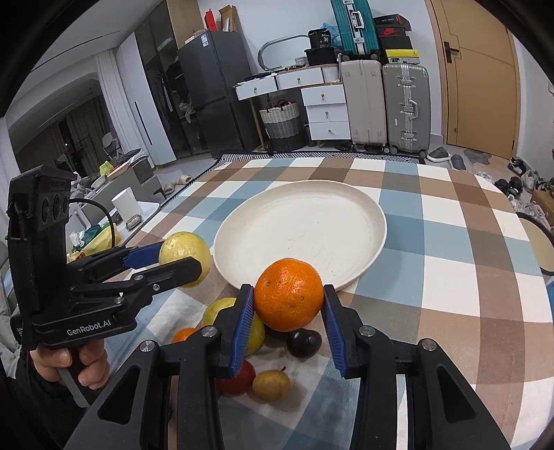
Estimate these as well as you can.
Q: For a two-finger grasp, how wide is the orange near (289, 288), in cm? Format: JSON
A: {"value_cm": 3.6}
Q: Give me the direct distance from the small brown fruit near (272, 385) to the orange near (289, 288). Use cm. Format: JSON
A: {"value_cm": 7.6}
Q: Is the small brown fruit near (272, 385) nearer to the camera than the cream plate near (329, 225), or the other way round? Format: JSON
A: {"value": "small brown fruit"}
